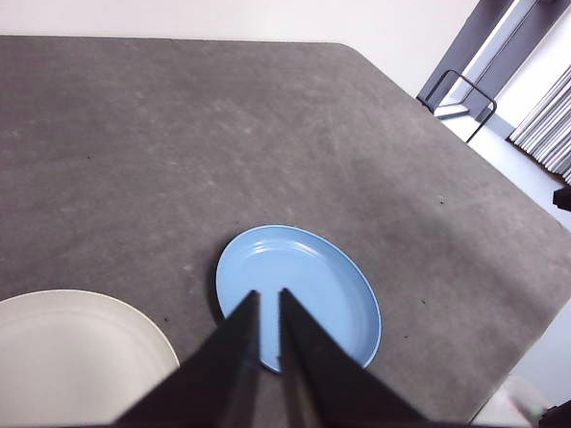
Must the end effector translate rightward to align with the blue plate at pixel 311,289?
yes
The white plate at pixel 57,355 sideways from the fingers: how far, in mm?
left by 185 millimeters
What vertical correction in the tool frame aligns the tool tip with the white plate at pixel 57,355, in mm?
down by 189 millimeters
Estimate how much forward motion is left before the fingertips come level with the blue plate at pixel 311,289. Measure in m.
0.348 meters
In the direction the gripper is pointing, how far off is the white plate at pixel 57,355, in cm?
20.2 centimeters
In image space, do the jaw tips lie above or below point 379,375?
above
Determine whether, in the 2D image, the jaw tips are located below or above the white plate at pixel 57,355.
above
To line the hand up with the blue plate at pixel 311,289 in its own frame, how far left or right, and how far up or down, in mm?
right by 49 millimeters / down by 217 millimeters
